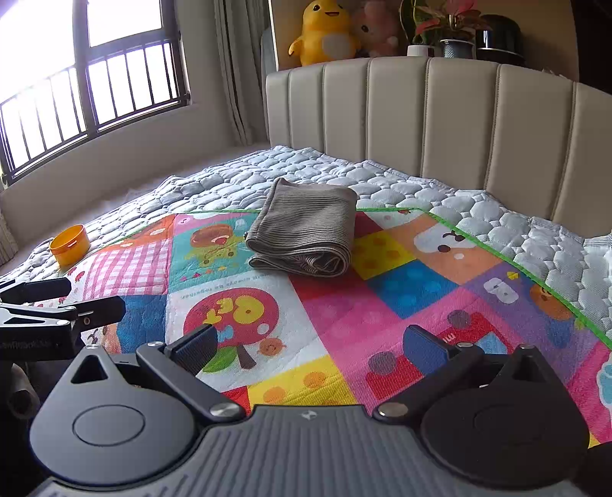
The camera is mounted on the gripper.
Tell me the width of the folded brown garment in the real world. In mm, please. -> 157 millimeters
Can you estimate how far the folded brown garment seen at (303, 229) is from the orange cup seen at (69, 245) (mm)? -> 610 millimeters
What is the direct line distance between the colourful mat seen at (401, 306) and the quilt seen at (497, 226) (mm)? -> 322 millimeters
